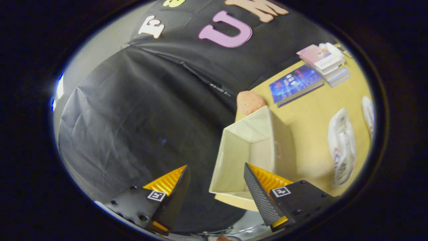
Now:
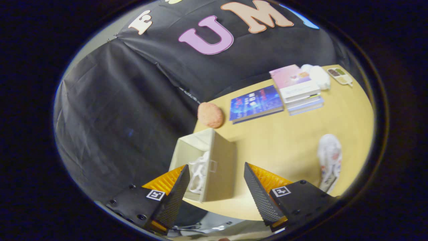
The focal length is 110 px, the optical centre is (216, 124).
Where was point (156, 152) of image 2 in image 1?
[195, 151]
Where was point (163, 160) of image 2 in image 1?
[201, 160]
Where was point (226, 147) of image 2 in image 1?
[284, 129]
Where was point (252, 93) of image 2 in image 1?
[289, 75]
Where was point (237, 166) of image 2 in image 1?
[297, 152]
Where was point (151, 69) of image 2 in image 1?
[178, 69]
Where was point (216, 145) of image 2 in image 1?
[276, 125]
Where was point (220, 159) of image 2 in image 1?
[282, 141]
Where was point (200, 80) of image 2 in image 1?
[231, 73]
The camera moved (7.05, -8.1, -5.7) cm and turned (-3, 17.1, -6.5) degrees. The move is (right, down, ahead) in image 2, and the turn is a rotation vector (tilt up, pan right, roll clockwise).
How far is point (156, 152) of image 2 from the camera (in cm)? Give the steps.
Match in image 1: (195, 151)
Lens distortion: too large to triangulate
Estimated depth ≈ 61.5 cm
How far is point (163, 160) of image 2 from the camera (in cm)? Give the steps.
Match in image 1: (201, 160)
Lens distortion: too large to triangulate
Estimated depth ≈ 62.9 cm
